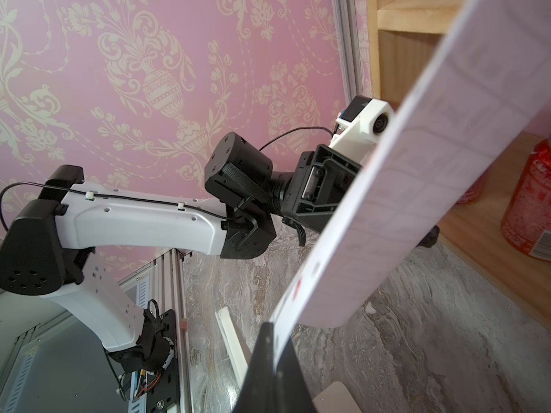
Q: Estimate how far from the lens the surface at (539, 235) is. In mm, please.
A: Approximately 213 mm
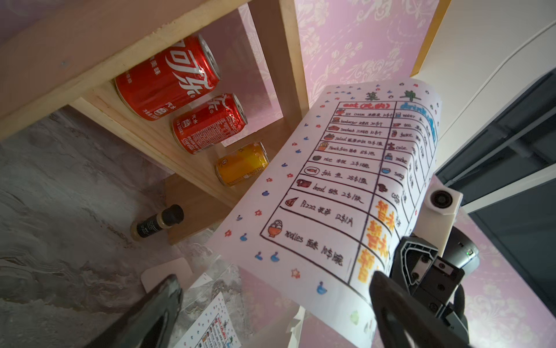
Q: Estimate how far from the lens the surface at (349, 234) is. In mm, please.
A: Approximately 147 mm
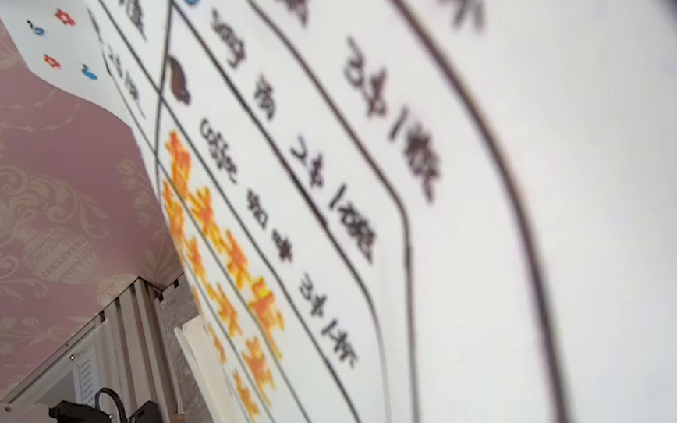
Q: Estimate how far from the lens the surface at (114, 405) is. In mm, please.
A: Approximately 678 mm
